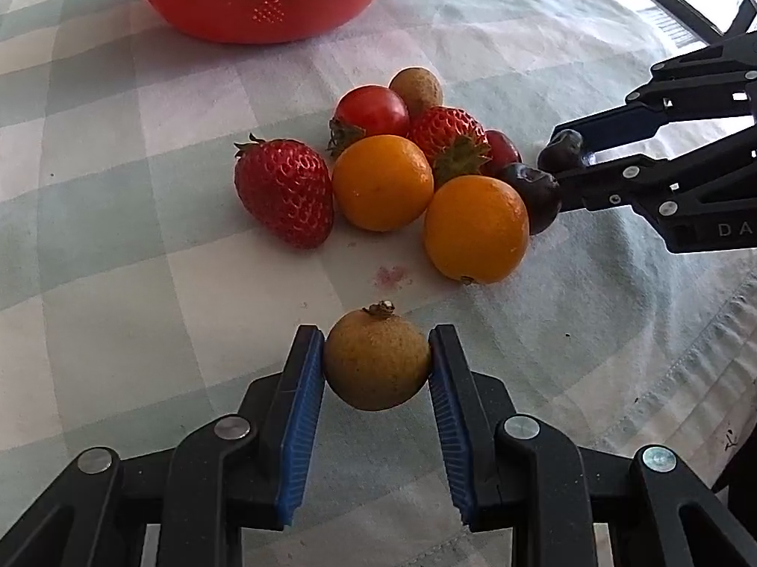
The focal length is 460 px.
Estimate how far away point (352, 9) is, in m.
0.23
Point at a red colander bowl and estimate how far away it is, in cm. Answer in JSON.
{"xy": [245, 2], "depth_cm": 19.2}
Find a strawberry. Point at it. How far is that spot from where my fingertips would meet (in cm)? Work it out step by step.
Where the fingertips would meet: at (373, 342), depth ≈ 13.1 cm
Strawberry: at (283, 180), depth ≈ 15.2 cm
Forward = object depth − fingertip depth = 15.2 − 13.1 = 2.1 cm
Right of the fingertips ≈ -3.0 cm
Down from the fingertips ≈ -4.9 cm
Distance = √(forward² + right² + down²) = √(2.1² + (-3.0)² + (-4.9)²) = 6.1 cm
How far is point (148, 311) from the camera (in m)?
0.14
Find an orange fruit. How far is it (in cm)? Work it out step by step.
Pixel: (478, 227)
Edge pixels: (470, 281), (483, 176)
Size in pixels = √((483 − 470)² + (281 − 176)²) = 106 px
True size ≈ 3.7 cm
Distance from the camera = focal length × true size / size in pixels = 460 × 3.7 / 106 = 16.1 cm
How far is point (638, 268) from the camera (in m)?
0.18
